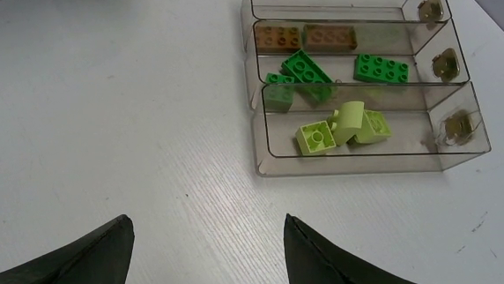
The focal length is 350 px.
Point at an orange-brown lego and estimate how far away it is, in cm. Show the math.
Position in the image: (334, 39)
Endpoints: (303, 37), (355, 37)
Apparent size = 355 − 303 = 52 px
Actual size ≈ 6.5 cm
Depth = focal length × actual size ÷ apparent size = 350 × 6.5 ÷ 52 = 43.8 cm
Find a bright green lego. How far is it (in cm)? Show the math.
Position in the image: (315, 137)
Endpoints: (298, 145), (331, 133)
Apparent size = √((331 − 298)² + (145 − 133)²) = 35 px
Actual size ≈ 3.9 cm
Depth = focal length × actual size ÷ apparent size = 350 × 3.9 ÷ 35 = 39.0 cm
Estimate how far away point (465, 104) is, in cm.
36.8
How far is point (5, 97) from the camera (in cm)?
38.0
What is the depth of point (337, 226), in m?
0.37
